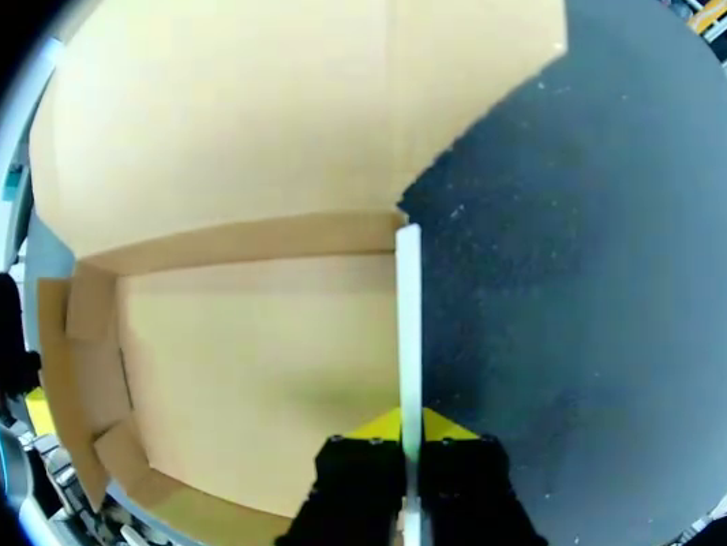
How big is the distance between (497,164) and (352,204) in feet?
0.200

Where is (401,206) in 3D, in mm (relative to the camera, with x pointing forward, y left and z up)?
(108, -14, 26)

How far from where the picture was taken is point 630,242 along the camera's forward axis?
3.47 inches

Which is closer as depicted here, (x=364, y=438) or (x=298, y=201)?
(x=364, y=438)

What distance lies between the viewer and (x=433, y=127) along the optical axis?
0.354 ft

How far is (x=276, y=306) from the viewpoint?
11.2 cm

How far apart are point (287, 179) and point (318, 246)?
33mm

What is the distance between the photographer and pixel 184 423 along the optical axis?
12.4cm

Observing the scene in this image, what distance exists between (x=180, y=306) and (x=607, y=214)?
8.14 inches

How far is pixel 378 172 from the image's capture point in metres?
0.111

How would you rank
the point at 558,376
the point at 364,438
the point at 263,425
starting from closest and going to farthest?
the point at 364,438 → the point at 558,376 → the point at 263,425

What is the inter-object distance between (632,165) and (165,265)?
246 mm

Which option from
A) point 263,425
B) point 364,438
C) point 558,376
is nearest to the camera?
point 364,438

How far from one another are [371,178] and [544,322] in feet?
0.298

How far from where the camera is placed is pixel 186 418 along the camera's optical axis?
12.4 centimetres

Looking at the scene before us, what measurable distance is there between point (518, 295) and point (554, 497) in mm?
111

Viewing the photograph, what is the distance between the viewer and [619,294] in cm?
8.8

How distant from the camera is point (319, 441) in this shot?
0.356ft

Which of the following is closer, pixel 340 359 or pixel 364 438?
pixel 364 438

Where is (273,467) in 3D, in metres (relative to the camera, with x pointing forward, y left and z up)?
(0.112, 0.049, -0.093)

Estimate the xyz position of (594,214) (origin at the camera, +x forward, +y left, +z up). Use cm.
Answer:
(9.3, -9.8, 2.9)

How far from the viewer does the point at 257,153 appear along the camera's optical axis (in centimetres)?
11.8

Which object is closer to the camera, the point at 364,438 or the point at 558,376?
the point at 364,438
